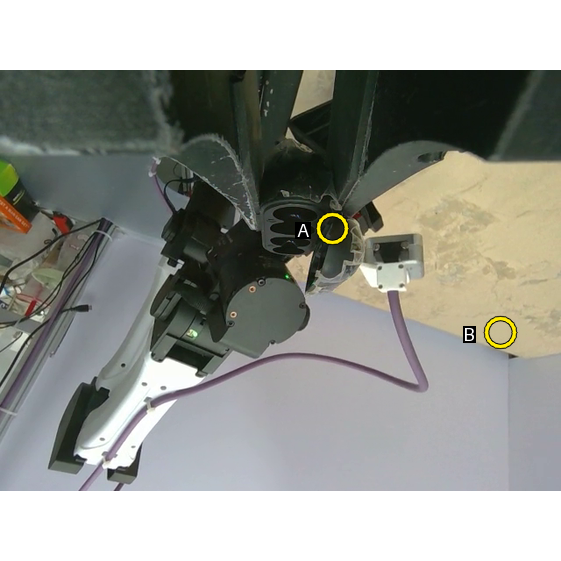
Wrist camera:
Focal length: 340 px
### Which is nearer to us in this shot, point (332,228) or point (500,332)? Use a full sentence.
Between point (332,228) and point (500,332), the one that comes first in depth is point (332,228).

